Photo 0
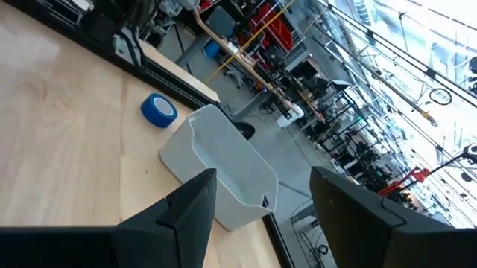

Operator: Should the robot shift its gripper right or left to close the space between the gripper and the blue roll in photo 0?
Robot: left
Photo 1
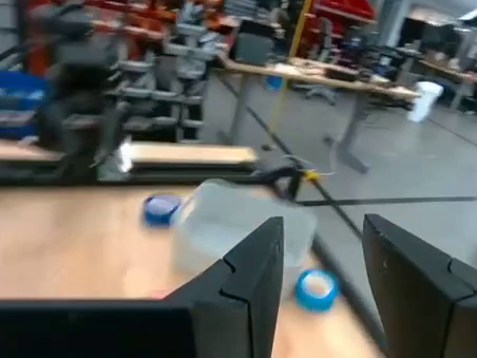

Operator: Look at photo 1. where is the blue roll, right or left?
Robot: right
